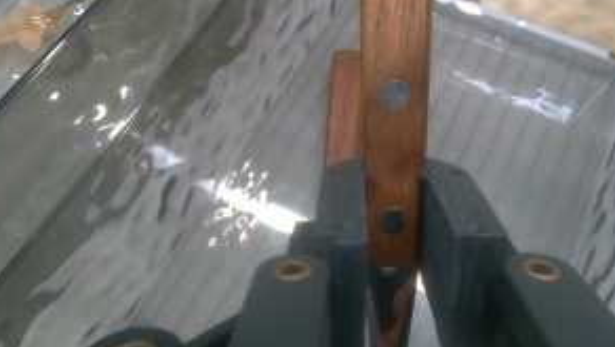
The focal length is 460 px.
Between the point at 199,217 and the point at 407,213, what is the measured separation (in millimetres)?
133

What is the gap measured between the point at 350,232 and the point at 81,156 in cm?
13.8

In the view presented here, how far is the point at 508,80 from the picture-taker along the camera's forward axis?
217mm

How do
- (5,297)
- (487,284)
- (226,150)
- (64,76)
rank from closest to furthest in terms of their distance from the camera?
(487,284) → (64,76) → (5,297) → (226,150)

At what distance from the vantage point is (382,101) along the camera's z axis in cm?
8.0

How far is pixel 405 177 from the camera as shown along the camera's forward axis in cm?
8.4

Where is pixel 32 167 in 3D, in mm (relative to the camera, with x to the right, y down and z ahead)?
(-89, -2, 158)

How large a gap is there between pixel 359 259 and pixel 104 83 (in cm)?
13.4

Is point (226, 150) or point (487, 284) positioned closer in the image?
point (487, 284)

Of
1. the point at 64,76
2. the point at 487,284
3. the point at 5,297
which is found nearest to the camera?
the point at 487,284

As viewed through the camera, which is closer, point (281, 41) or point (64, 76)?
point (64, 76)

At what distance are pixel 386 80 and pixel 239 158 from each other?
0.14 m

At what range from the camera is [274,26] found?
0.23m

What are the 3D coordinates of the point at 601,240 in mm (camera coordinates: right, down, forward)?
(113, 26, 167)

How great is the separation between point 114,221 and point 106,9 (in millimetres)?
92

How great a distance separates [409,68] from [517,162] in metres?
0.15

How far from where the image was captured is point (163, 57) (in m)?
0.19

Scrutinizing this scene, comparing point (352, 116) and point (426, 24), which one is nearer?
point (426, 24)

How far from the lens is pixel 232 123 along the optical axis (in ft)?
0.71

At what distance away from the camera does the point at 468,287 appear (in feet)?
0.23

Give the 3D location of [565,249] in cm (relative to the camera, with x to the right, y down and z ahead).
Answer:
(10.9, 3.2, 18.4)

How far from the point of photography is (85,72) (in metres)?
0.16

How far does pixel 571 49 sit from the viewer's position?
218 mm
